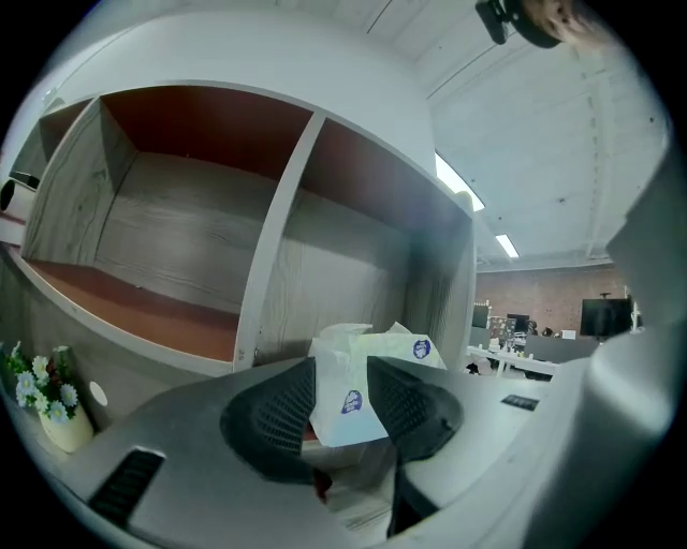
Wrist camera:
3D distance between point (x=473, y=219) and point (x=365, y=151) - 20 centimetres
point (x=244, y=260) to point (x=313, y=153) dist - 16 centimetres
point (x=313, y=153) or point (x=473, y=219) nearer camera - point (x=313, y=153)
point (x=244, y=260) range from camera - 20 centimetres
point (x=365, y=151) camera depth - 15 centimetres
